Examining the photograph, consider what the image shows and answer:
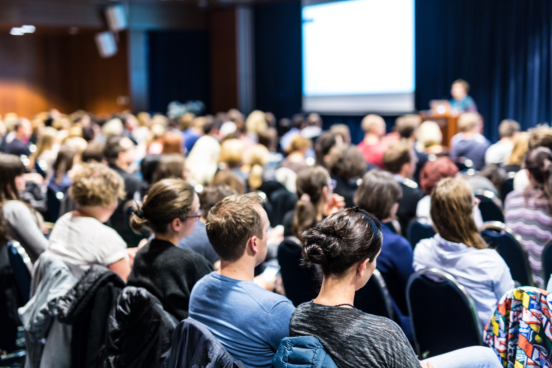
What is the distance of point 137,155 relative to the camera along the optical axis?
7.09 metres

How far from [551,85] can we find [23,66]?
51.6ft

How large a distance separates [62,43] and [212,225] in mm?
17994

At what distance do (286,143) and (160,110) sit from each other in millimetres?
8160

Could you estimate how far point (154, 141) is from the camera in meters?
6.75

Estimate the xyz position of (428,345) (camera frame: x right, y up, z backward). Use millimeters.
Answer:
(695, -740, -2305)

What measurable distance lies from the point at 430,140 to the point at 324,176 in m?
3.31

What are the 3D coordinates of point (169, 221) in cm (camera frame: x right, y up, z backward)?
(-49, -17, -233)

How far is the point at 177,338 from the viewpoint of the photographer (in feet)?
5.83

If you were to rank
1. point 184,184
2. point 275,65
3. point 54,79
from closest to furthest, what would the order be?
point 184,184 → point 275,65 → point 54,79

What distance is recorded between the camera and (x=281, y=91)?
45.1 ft

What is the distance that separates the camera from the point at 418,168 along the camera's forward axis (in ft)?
18.6

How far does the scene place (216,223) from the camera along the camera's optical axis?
1897mm

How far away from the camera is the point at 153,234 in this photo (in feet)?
7.98

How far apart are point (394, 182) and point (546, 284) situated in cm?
97

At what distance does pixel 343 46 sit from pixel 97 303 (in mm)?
10133

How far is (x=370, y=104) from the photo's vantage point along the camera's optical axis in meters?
11.1

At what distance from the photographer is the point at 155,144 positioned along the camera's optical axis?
21.4ft

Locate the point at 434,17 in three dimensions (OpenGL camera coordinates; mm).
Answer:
(3120, 3283, -9938)

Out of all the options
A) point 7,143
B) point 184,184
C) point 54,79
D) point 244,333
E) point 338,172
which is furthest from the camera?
point 54,79

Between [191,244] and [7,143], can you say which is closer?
[191,244]

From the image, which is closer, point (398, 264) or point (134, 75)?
point (398, 264)

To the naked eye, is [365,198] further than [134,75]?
No
